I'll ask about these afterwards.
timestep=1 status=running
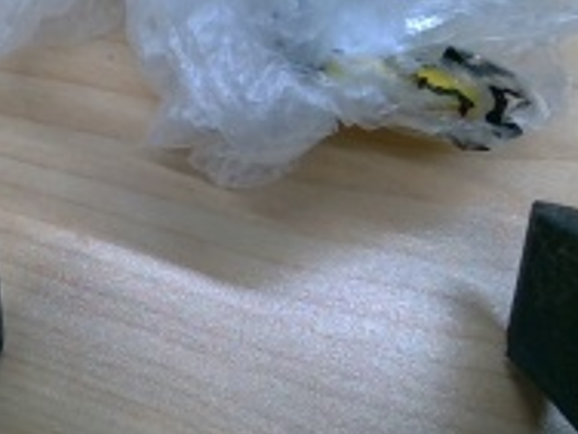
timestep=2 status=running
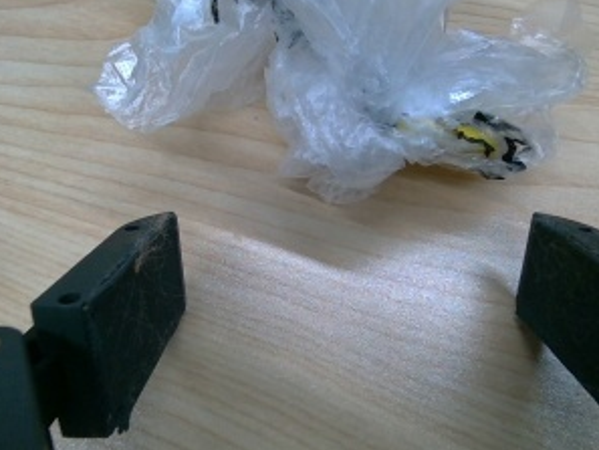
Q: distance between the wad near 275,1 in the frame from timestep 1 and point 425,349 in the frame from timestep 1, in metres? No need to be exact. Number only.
0.06
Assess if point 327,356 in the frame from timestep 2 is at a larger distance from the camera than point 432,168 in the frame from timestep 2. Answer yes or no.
No
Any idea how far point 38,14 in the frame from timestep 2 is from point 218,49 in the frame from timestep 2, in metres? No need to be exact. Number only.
0.10
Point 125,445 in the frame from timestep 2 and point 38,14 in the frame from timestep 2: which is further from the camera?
point 38,14 in the frame from timestep 2
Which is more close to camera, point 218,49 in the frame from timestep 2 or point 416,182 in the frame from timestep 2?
point 218,49 in the frame from timestep 2
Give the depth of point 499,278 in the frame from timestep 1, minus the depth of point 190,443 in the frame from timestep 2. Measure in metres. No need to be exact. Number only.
0.02
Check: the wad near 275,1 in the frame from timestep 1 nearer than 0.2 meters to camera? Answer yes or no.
Yes
